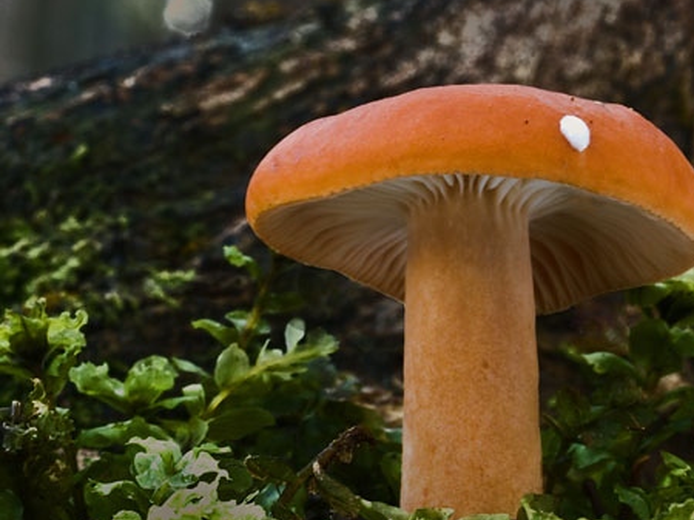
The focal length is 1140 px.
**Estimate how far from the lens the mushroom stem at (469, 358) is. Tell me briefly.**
About 18.4 cm from the camera.

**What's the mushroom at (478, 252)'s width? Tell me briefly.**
The mushroom at (478, 252): about 7.3 cm.

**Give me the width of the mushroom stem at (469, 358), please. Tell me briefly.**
I'd say 2.1 cm.

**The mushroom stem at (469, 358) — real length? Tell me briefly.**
It's about 5.3 cm long.

